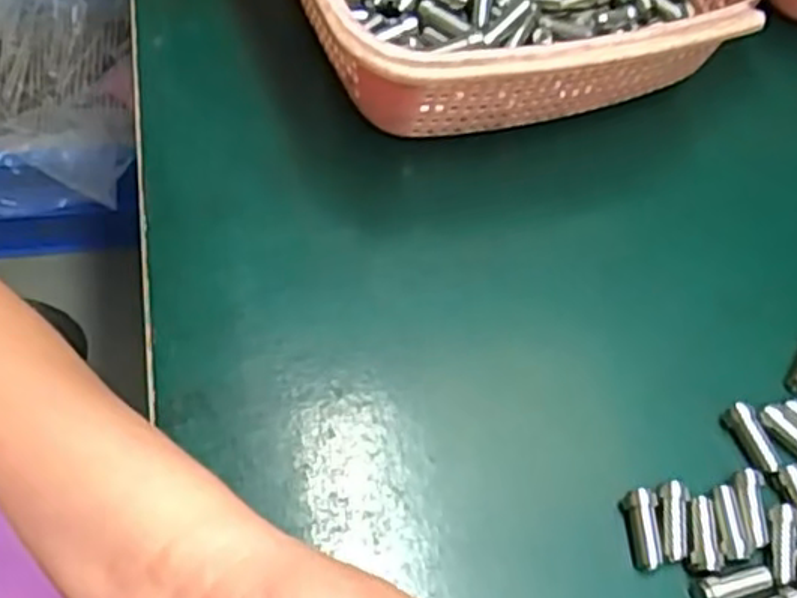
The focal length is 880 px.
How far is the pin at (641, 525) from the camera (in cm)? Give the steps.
Opposite edges: (637, 488), (647, 573)
True size ~ 3.0 cm
Size in pixels = sqrt((647 - 637)**2 + (573 - 488)**2) = 86 px
Depth = focal length * true size / size in pixels = 880 * 3.0 / 86 = 30.7 cm
